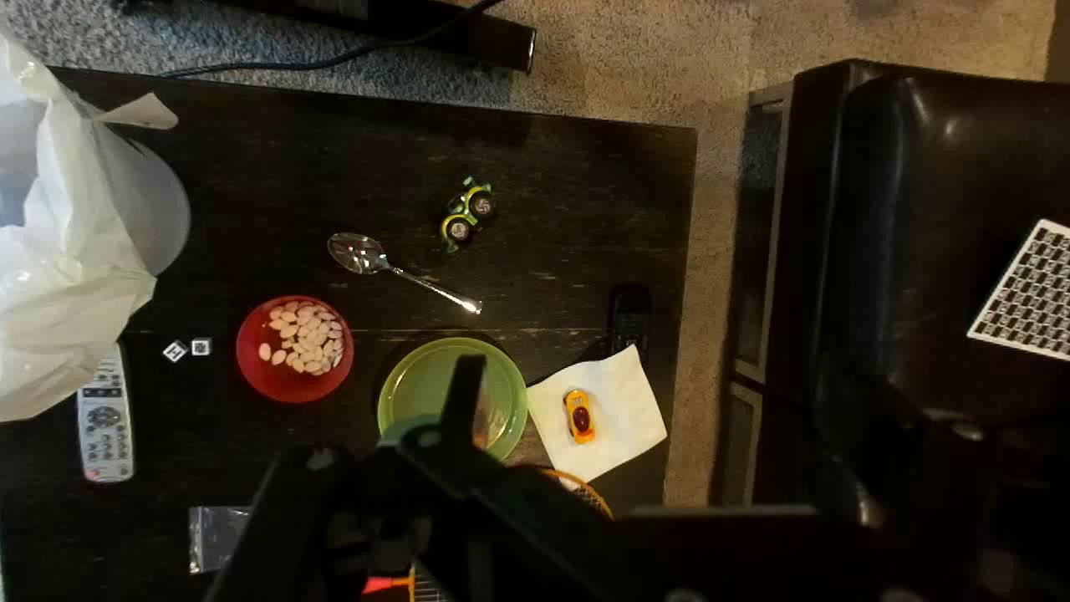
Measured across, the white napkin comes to 16.1 cm.
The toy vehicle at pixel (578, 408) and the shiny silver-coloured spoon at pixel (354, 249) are 34.4 cm apart.
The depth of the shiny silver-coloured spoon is 70.5 cm.
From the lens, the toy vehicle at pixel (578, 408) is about 80.3 cm away.
